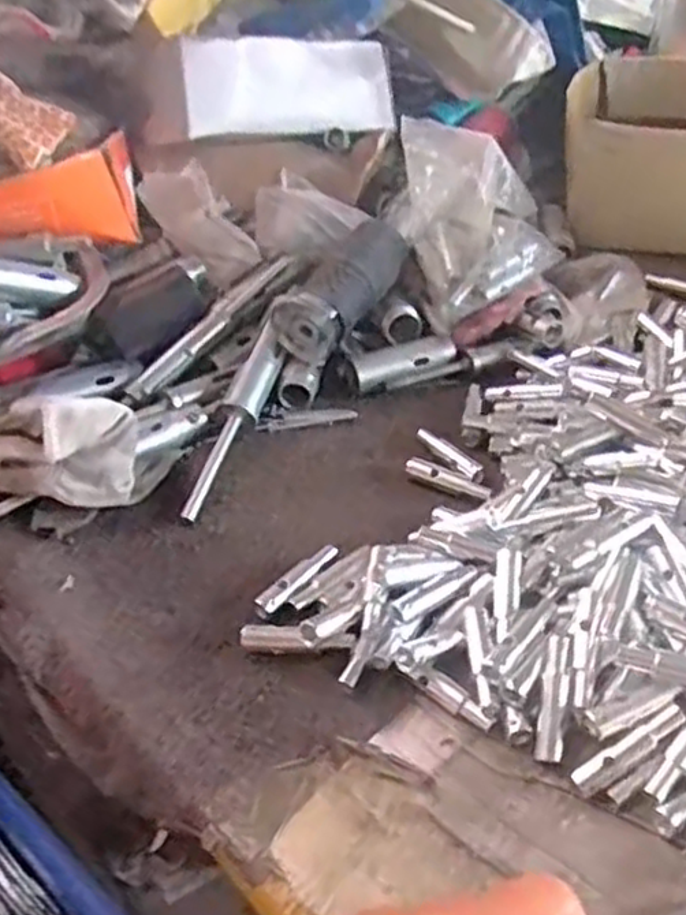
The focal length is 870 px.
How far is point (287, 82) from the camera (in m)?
0.623
